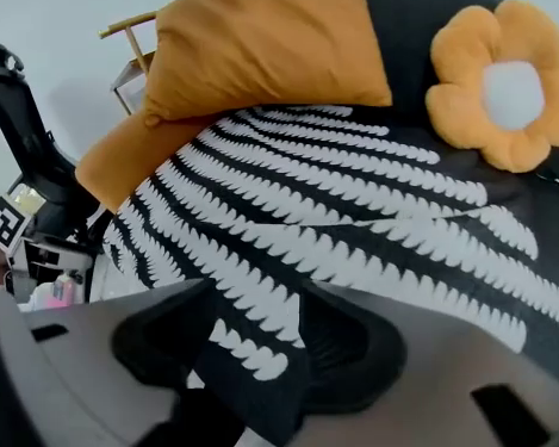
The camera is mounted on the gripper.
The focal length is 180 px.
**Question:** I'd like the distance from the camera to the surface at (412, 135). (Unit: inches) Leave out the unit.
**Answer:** 11.3

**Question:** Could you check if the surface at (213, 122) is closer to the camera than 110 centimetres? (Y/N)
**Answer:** Y

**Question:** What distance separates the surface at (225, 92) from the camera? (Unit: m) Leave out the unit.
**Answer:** 0.261

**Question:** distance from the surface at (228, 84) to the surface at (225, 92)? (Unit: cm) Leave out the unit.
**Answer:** 1.7

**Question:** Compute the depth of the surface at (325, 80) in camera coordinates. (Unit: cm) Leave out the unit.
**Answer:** 23.8

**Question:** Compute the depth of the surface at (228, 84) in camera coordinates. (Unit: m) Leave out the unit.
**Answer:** 0.249

